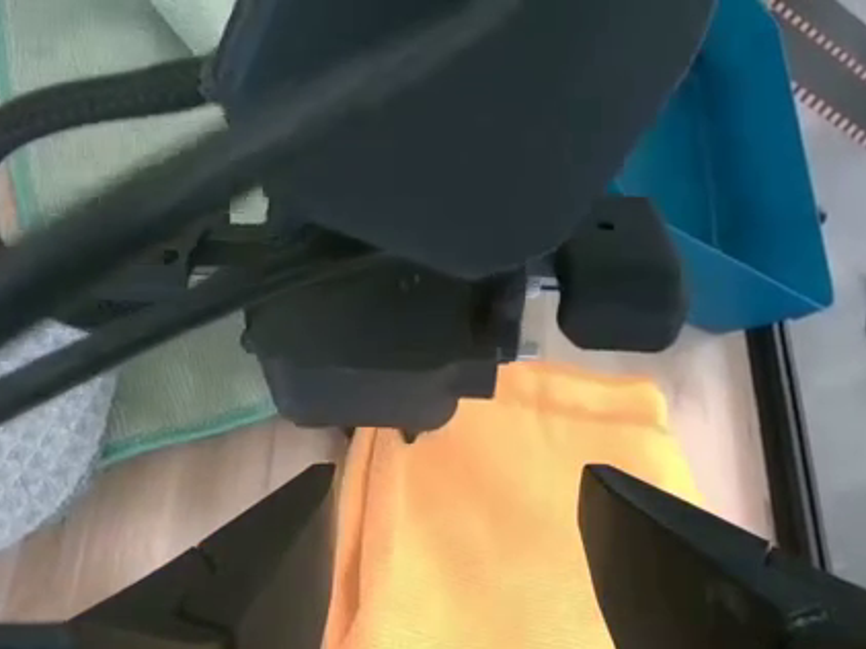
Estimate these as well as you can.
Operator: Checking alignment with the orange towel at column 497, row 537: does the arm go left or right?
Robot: right
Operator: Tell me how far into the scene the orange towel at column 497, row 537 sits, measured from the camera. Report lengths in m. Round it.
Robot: 0.29 metres
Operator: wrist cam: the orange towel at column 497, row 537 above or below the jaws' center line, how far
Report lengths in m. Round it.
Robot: down by 0.11 metres
